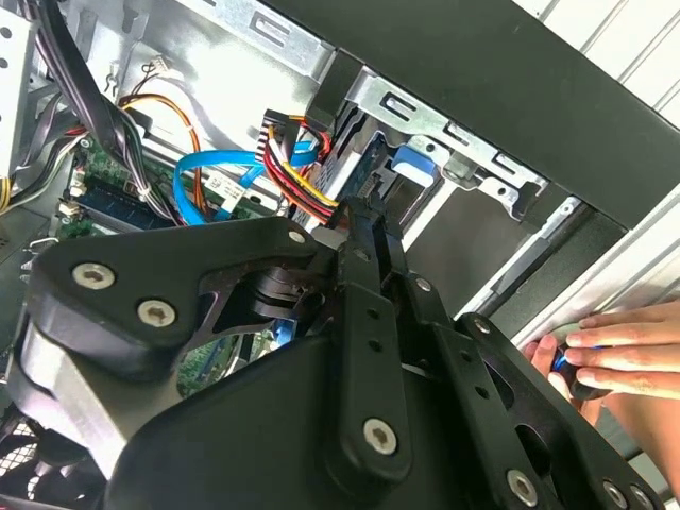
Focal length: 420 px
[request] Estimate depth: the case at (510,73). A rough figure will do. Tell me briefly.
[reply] Along the camera's viewing axis, the case at (510,73) is 13 cm out.
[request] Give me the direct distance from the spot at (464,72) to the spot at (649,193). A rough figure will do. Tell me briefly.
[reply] The estimated distance from the spot at (649,193) to the spot at (464,72) is 9 cm.
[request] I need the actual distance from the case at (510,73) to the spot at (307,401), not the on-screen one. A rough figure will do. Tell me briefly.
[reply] Going straight from the case at (510,73) to the spot at (307,401) covers 12 cm.
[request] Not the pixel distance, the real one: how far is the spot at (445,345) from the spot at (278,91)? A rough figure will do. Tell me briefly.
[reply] A string stretched from the spot at (445,345) to the spot at (278,91) would measure 25 cm.
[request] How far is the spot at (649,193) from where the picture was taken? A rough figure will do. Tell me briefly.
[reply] Relative to the camera, the spot at (649,193) sits at a depth of 15 cm.
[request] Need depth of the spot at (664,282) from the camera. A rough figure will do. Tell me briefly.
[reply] Relative to the camera, the spot at (664,282) sits at a depth of 40 cm.
